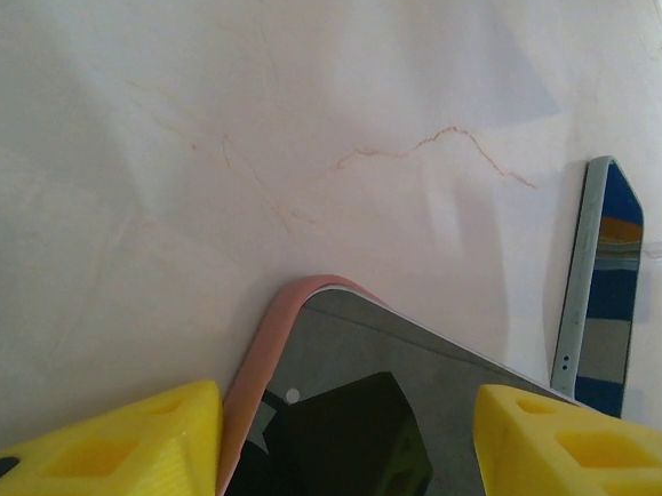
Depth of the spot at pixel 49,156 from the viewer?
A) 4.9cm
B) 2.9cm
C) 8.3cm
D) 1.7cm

C)

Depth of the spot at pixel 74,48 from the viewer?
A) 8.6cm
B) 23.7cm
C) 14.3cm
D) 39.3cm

A)

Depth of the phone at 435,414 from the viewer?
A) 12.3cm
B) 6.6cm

A)

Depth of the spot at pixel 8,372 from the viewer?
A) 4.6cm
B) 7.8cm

B)

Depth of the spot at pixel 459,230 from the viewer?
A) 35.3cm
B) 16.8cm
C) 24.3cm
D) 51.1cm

B)

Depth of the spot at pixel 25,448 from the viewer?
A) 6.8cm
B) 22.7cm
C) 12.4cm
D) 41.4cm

A)

